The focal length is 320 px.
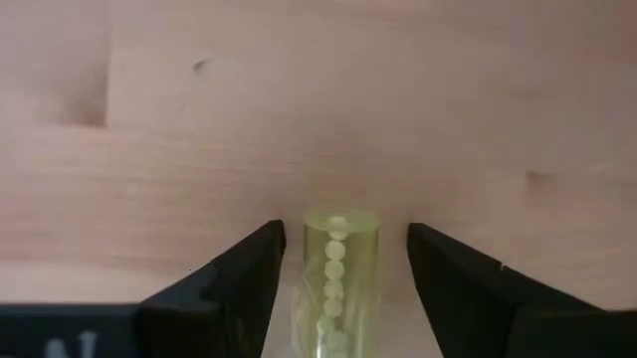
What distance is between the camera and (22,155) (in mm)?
103

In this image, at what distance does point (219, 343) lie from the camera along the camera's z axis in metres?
0.05

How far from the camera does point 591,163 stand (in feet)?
0.36

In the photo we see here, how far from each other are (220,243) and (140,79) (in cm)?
5.8

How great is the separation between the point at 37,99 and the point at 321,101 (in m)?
0.09

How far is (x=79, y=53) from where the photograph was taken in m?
0.10

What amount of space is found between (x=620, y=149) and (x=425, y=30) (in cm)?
7.9

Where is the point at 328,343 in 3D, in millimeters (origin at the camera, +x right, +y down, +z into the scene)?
(4, 55, 108)

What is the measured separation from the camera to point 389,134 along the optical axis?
4.19 inches

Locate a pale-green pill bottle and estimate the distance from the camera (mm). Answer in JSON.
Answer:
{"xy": [338, 273], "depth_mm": 106}

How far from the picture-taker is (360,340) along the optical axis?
11.0cm

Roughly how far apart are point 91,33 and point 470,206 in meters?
0.13

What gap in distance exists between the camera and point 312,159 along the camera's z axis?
0.11m

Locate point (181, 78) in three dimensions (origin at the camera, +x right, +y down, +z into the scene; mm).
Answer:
(-43, -32, 101)

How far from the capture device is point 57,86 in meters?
0.10
